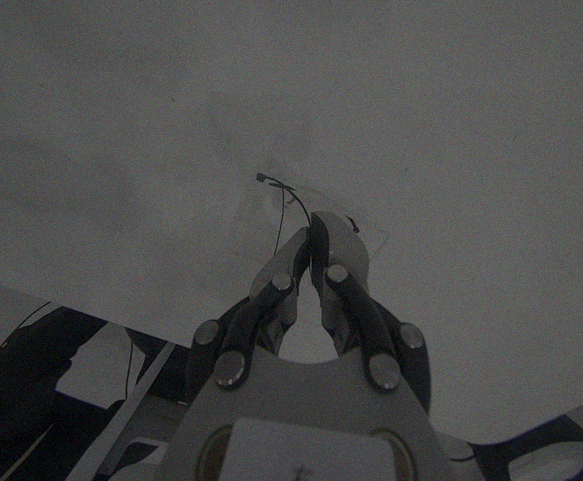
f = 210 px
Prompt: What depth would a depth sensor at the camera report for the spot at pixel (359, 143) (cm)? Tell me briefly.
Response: About 14.5 cm from the camera.

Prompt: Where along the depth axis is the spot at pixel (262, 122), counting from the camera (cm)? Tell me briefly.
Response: It's 13.9 cm away.

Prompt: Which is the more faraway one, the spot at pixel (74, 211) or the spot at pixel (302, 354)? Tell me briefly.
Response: The farther one is the spot at pixel (302, 354).

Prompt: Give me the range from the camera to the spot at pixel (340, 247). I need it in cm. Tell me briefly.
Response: Maybe 9.2 cm.

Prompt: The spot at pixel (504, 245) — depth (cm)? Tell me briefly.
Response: Estimated at 18.3 cm.

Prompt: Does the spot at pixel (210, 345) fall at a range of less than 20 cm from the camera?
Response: yes

